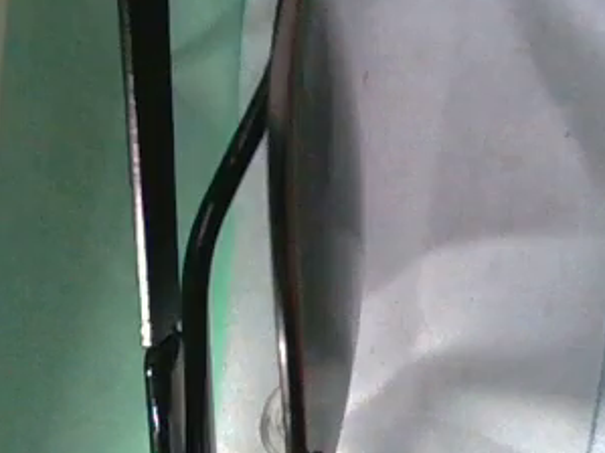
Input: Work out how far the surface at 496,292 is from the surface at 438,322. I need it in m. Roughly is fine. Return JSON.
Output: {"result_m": 0.01}
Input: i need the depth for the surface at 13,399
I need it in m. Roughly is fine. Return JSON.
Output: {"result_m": 0.08}
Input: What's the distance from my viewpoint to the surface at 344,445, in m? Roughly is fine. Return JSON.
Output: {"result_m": 0.14}
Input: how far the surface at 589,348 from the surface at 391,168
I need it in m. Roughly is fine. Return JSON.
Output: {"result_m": 0.04}
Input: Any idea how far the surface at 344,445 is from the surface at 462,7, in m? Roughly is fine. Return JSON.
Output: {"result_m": 0.07}
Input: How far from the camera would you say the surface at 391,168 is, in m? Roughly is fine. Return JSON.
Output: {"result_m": 0.13}
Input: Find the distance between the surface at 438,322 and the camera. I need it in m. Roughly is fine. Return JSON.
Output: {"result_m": 0.12}
